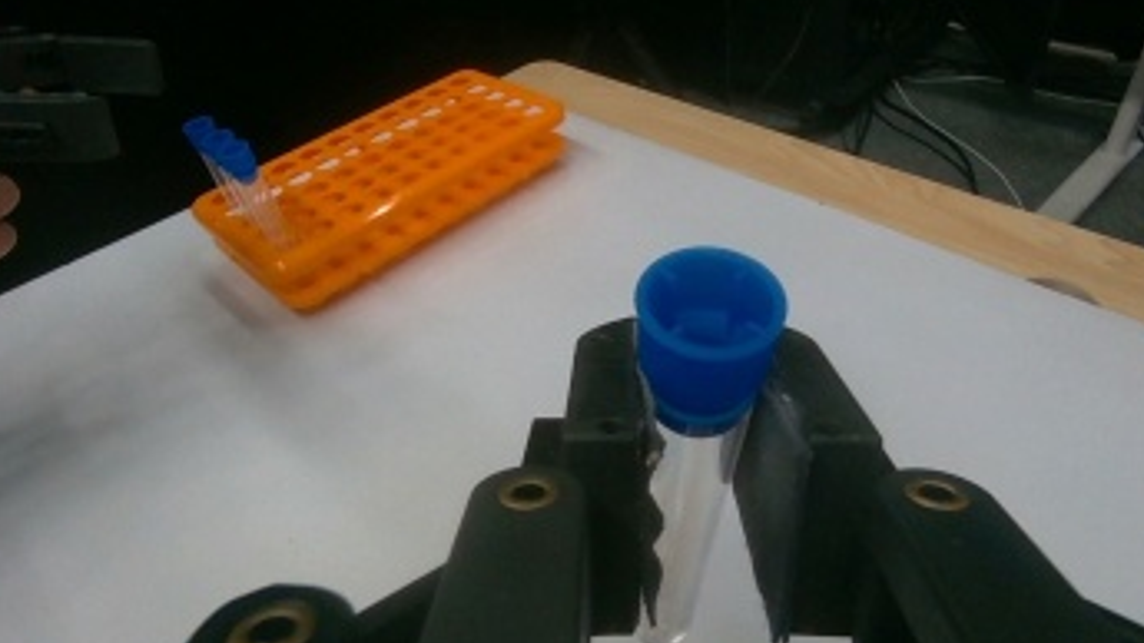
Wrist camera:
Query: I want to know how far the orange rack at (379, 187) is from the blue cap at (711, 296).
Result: about 429mm
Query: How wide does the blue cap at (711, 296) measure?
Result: about 16mm
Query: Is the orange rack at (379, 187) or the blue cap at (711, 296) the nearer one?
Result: the blue cap
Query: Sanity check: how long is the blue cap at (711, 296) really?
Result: about 22mm
